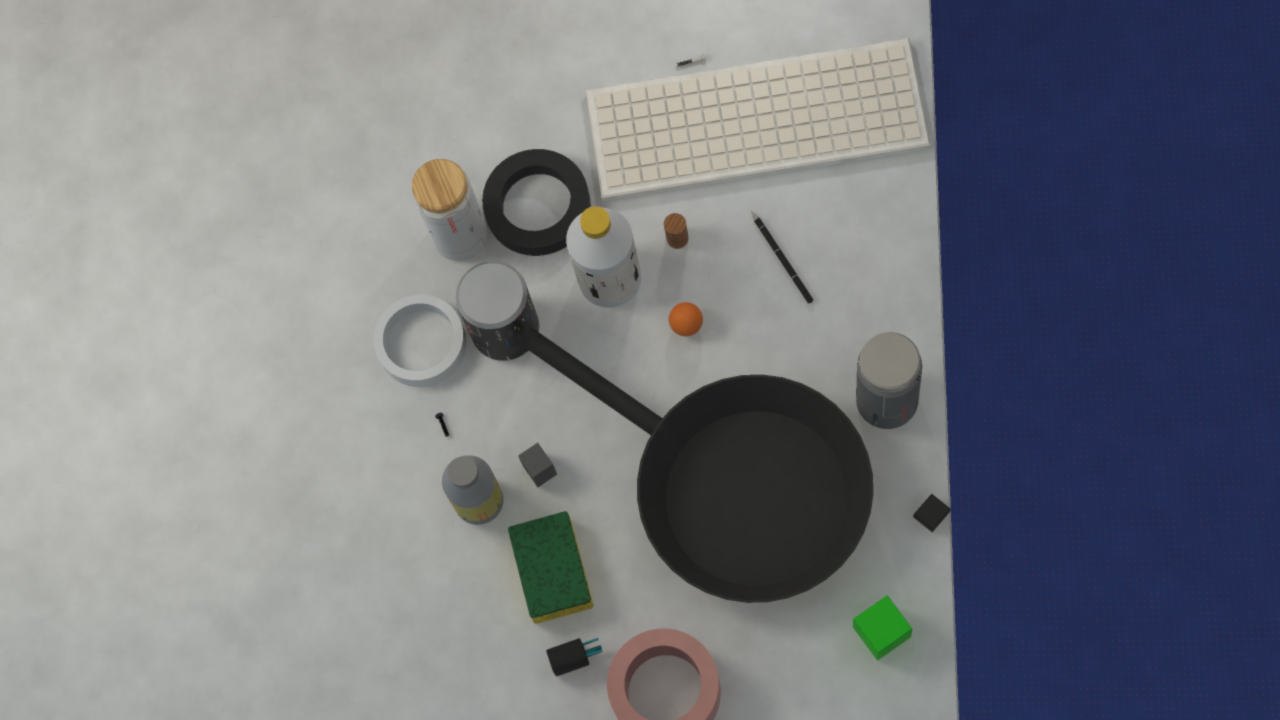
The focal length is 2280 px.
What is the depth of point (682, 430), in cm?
236.5
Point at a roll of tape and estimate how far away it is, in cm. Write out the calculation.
Pixel: (519, 171)
Edges: (506, 246), (561, 154)
Size in pixels = sqrt((561 - 506)^2 + (246 - 154)^2) = 107 px
Actual size ≈ 11.9 cm
Depth = focal length * actual size / size in pixels = 2280 * 11.9 / 107 = 253.6 cm
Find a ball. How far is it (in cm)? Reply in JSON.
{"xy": [685, 319], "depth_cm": 238.6}
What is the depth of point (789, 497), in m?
2.348
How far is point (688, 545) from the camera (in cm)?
234.0
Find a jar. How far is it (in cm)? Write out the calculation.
Pixel: (449, 209)
Edges: (423, 221), (475, 198)
Size in pixels = sqrt((475 - 423)^2 + (221 - 198)^2) = 57 px
Actual size ≈ 5.9 cm
Depth = focal length * actual size / size in pixels = 2280 * 5.9 / 57 = 236.0 cm
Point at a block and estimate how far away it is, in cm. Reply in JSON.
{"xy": [931, 512], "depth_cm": 232.1}
